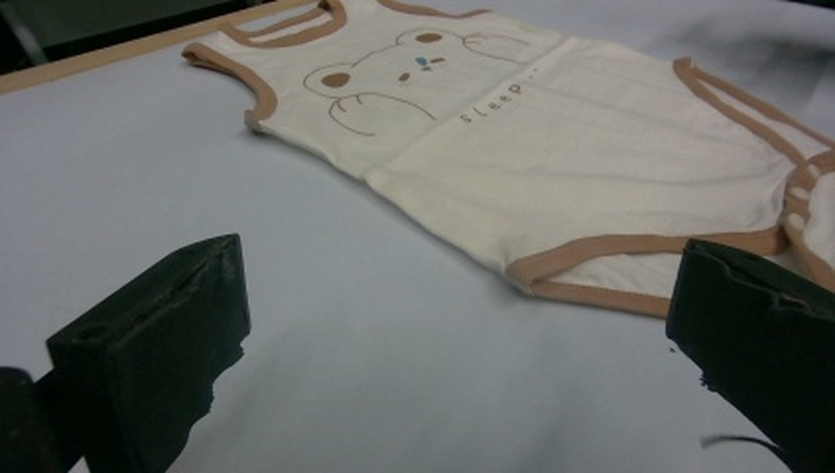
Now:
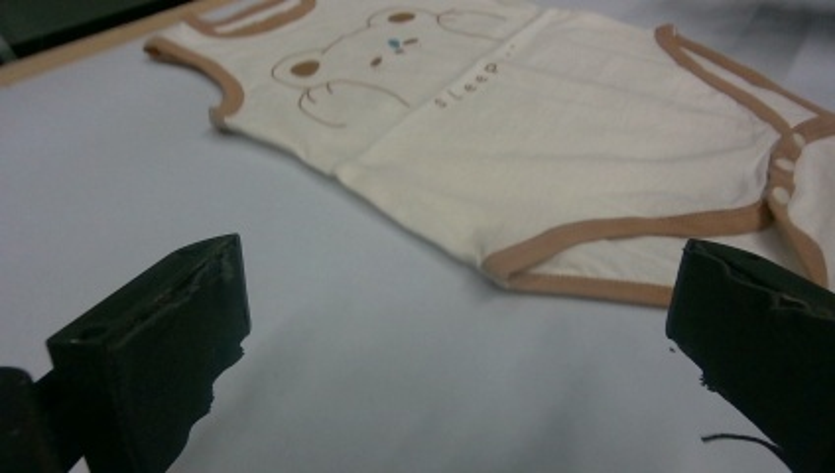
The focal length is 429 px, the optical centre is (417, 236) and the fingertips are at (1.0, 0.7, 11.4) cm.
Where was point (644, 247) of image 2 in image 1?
[663, 263]
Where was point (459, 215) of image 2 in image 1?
[484, 224]
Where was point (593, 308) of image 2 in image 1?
[612, 318]
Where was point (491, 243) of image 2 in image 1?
[515, 251]
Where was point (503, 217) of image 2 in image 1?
[526, 228]
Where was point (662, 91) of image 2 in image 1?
[680, 119]
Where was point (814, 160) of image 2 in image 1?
[828, 191]
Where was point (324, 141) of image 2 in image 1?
[354, 147]
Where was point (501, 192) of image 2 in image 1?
[524, 204]
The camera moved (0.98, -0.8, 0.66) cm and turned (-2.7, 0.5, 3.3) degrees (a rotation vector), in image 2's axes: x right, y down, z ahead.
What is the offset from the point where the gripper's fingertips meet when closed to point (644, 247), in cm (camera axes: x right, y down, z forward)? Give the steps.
Same point in image 1: (663, 263)
Lens distortion: small
With the camera's turn undone = (663, 263) rotated by (2.7, -0.5, -3.3) degrees = (658, 229)
Parallax in y = 229 - 247 = -18 px
Pixels from centre = 229 - 236 = -7 px
Depth = (focal length * move down - pixels from centre * move ahead) / parallax = (429 * (-0.8) - (-7) * 0.66) / (-18) = (-343.2 - (-4.62)) / (-18) = -338.58 / (-18) = 18.8 cm
Right of the camera = (x - centre x) * depth / focal length = (644 - 417) * 18.8 / 429 = 9.9 cm
Down from the camera = (y - centre y) * depth / focal length = (247 - 236) * 18.8 / 429 = 0.5 cm
Offset = (right, down, depth) - fingertips = (9.9, 0.5, 18.8) - (1.0, 0.7, 11.4) = (8.9, -0.2, 7.4) cm
Between the fingers? no
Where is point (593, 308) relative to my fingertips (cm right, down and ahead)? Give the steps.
Same point in image 1: (612, 318)
Lens distortion: small
With the camera's turn undone = (612, 318) rotated by (2.7, -0.5, -3.3) degrees = (610, 286)
Parallax in y = 286 - 308 = -22 px
Pixels from centre = 286 - 236 = 50 px
Depth = (focal length * move down - pixels from centre * move ahead) / parallax = (429 * (-0.8) - 50 * 0.66) / (-22) = (-343.2 - 33) / (-22) = -376.2 / (-22) = 17.1 cm
Right of the camera = (x - centre x) * depth / focal length = (593 - 417) * 17.1 / 429 = 7.0 cm
Down from the camera = (y - centre y) * depth / focal length = (308 - 236) * 17.1 / 429 = 2.9 cm
Offset = (right, down, depth) - fingertips = (7.0, 2.9, 17.1) - (1.0, 0.7, 11.4) = (6.0, 2.2, 5.7) cm
Between the fingers? no
